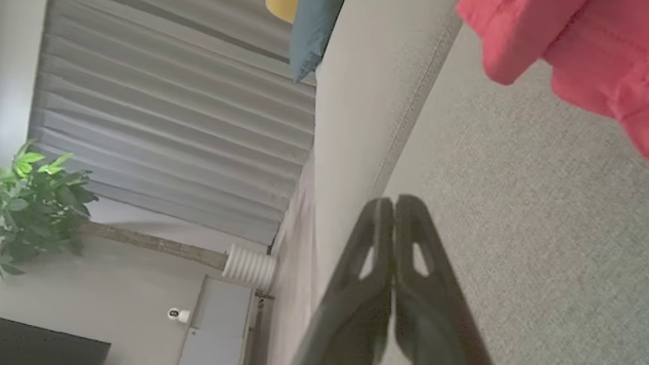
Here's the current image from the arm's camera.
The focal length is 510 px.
[request] Is the camera more than 6 metres away from the spot at (30,318)?
[A] No
[B] Yes
[reply] [A] No
[request] How far does the spot at (291,147) lie from the point of view of this shot?
[A] 4.2 metres
[B] 7.9 metres
[C] 14.8 metres
[D] 27.8 metres
[reply] [A] 4.2 metres
[request] what is distance of the spot at (286,170) to the camera
[A] 9.2 metres
[B] 4.3 metres
[reply] [B] 4.3 metres
